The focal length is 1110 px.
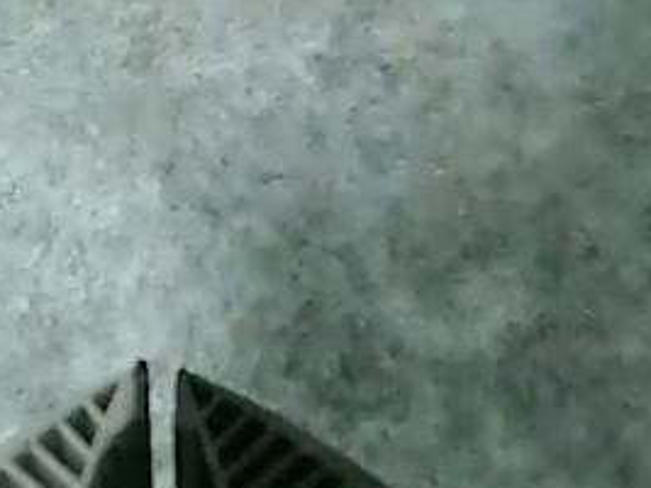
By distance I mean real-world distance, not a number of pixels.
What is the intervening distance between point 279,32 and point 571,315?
4.9cm

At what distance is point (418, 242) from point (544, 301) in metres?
0.015

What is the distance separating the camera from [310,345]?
131 millimetres

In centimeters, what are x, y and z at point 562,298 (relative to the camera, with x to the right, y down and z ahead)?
(2.6, 0.6, 12.4)

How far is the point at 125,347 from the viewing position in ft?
0.455

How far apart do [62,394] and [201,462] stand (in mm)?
40

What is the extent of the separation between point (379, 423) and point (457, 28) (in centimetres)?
4.6

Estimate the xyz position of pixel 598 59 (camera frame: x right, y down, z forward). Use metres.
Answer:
(0.030, -0.020, 0.125)

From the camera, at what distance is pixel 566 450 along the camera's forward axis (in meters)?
0.122

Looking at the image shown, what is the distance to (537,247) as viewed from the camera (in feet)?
0.410

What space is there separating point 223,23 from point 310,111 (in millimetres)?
17

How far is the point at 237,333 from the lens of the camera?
0.441 ft

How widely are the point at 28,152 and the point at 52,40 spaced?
0.051 feet

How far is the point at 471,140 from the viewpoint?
0.128 metres

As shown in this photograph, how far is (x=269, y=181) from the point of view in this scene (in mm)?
135

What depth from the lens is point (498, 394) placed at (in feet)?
0.409

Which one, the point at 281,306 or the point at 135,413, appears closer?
the point at 135,413

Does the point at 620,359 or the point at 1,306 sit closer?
the point at 620,359

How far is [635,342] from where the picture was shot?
12.1cm

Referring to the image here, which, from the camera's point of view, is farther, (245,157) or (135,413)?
(245,157)

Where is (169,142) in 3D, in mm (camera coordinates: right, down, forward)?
(-20, -13, 140)
